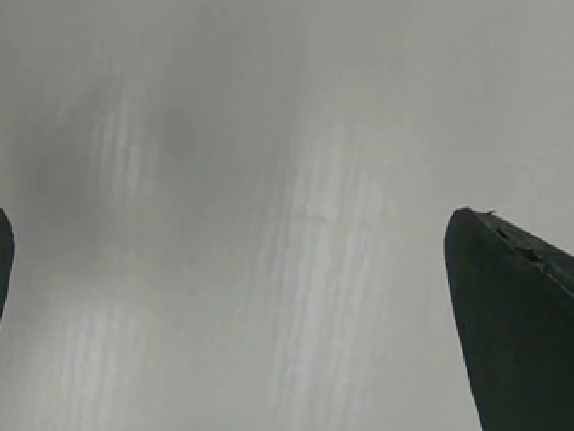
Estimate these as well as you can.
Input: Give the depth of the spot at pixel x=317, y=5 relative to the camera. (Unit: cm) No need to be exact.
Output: 23 cm
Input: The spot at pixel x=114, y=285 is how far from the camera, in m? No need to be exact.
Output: 0.23 m
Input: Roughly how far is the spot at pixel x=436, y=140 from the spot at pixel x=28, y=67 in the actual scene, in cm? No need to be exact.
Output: 14 cm
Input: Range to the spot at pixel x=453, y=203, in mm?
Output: 263 mm
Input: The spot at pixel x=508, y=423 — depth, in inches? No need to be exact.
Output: 5 in
